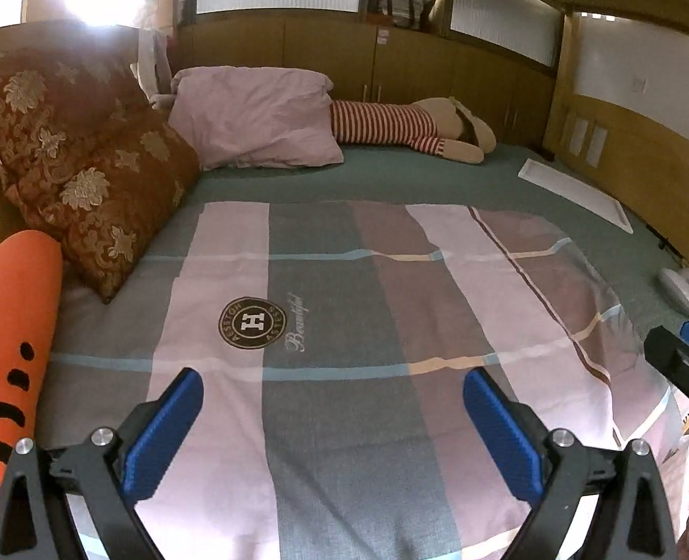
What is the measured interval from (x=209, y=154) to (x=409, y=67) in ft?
3.257

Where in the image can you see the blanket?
[345,311]

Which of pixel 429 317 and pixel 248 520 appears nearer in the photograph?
pixel 248 520

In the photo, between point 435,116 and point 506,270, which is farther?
point 435,116

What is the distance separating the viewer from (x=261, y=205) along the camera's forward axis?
0.596 metres

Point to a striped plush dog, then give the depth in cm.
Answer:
(397,126), 99.6 cm

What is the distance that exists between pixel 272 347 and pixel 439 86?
1411 millimetres

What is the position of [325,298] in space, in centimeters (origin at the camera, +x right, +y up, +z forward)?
(-2.5, -2.3, 41.1)

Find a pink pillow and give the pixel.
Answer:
(257,118)

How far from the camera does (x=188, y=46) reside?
3.074 ft

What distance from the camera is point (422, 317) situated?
15.69 inches

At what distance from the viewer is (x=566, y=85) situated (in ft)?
3.888

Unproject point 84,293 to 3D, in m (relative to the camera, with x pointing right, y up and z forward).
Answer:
(-0.381, -0.019, 0.355)

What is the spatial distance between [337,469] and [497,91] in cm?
169.6

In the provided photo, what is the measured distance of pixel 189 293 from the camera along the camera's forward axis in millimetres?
389

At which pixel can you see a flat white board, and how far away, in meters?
[574,191], 0.976 meters

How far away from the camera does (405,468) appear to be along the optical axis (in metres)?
0.245

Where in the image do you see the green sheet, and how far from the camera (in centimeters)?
(397, 181), 77.3 centimeters

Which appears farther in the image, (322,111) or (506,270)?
(322,111)

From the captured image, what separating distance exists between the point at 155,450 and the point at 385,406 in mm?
258

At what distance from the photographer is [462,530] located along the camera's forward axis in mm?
195

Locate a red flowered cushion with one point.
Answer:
(85, 175)

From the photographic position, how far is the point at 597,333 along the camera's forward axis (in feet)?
1.245
